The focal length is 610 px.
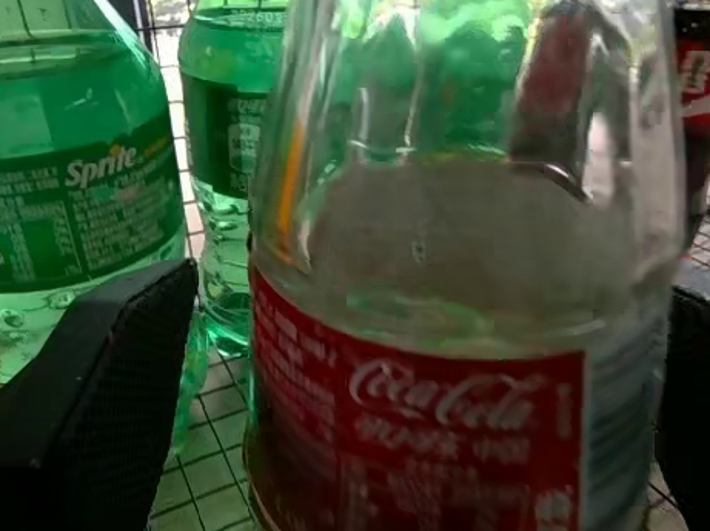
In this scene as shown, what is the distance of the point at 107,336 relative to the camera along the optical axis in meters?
0.069

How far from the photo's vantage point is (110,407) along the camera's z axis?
0.219 feet

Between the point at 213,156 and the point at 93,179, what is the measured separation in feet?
0.168

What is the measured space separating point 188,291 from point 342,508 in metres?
0.043

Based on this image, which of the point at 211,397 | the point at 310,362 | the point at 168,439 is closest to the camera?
the point at 310,362

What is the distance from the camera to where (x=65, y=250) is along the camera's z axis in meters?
0.124

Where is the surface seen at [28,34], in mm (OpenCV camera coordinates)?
(-64, -45, 114)

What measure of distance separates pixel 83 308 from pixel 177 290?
0.016 meters

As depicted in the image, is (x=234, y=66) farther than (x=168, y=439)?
Yes

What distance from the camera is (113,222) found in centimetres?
12.6

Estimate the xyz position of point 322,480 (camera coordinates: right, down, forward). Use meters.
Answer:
(-0.004, 0.023, 0.067)

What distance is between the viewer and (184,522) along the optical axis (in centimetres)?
15.9

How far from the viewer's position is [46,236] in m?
0.121

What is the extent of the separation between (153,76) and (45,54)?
0.025 metres

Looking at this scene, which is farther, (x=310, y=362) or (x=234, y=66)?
(x=234, y=66)

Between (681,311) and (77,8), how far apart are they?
0.123m

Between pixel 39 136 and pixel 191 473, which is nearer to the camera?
pixel 39 136

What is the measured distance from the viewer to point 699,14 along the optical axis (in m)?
0.204

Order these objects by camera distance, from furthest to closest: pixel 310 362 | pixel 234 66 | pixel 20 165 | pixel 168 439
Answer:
1. pixel 234 66
2. pixel 20 165
3. pixel 168 439
4. pixel 310 362

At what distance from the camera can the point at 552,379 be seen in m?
0.058

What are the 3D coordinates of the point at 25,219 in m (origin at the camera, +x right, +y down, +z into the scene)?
(-0.065, -0.009, 0.118)

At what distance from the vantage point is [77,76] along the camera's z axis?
0.118 meters
